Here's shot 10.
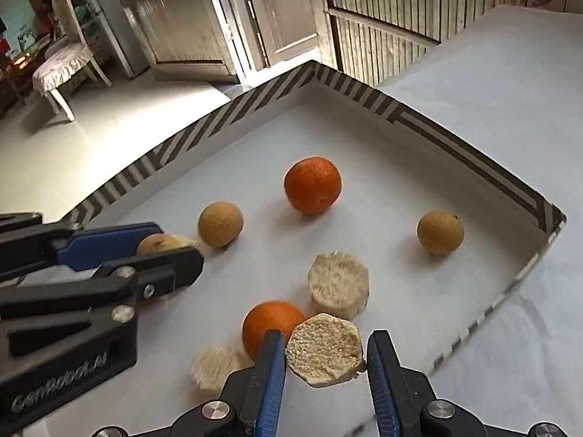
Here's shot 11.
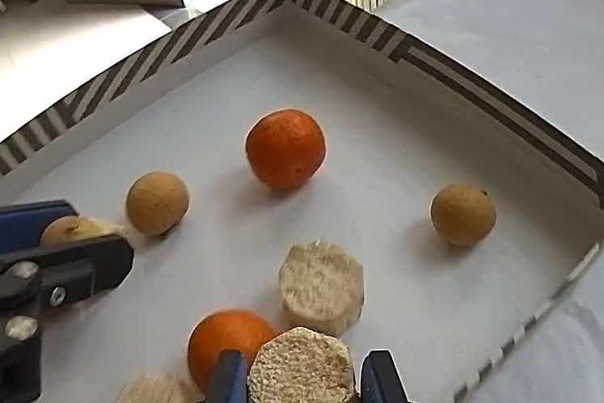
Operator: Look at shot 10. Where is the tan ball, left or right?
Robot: Right
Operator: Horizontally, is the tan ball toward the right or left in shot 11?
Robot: Right
